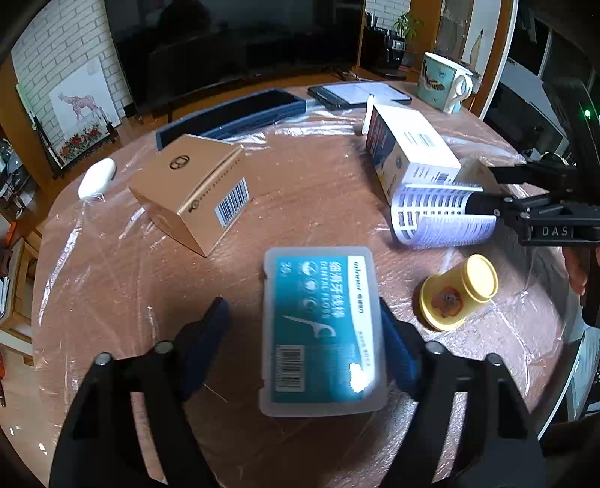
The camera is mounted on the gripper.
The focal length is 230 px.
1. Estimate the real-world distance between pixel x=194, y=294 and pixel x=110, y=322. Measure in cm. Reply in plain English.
Roughly 7.2 centimeters.
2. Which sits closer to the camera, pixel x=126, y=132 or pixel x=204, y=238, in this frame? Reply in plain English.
Closer: pixel x=204, y=238
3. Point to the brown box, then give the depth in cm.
x=195, y=188, 10.7 centimeters
